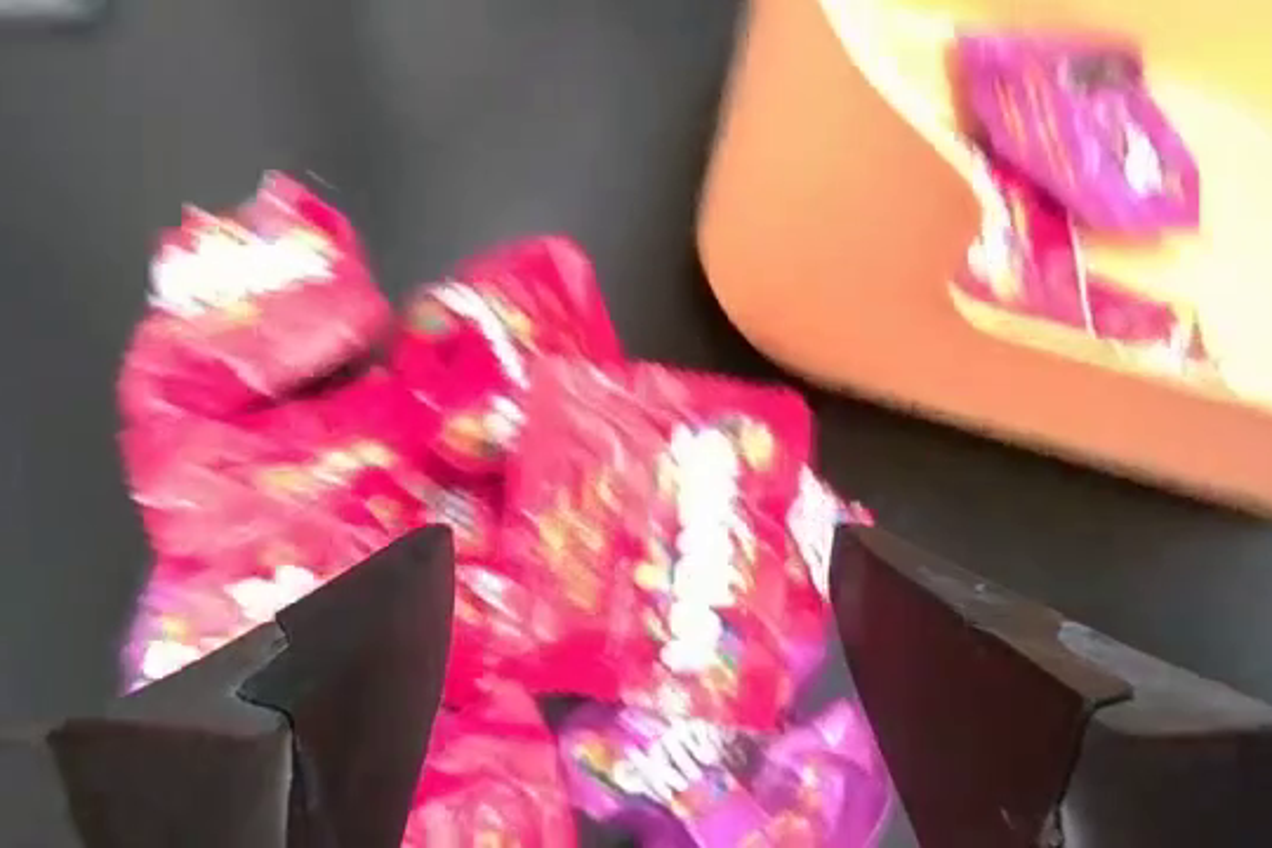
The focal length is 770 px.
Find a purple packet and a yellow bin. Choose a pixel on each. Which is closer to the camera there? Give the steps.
Purple packet: at (1058, 102), depth ≈ 24.7 cm
Yellow bin: at (837, 203), depth ≈ 14.3 cm
Compare the depths: 14.3 < 24.7
Answer: yellow bin
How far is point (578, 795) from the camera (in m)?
0.165
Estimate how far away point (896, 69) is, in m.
0.262
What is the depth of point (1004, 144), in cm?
24.8
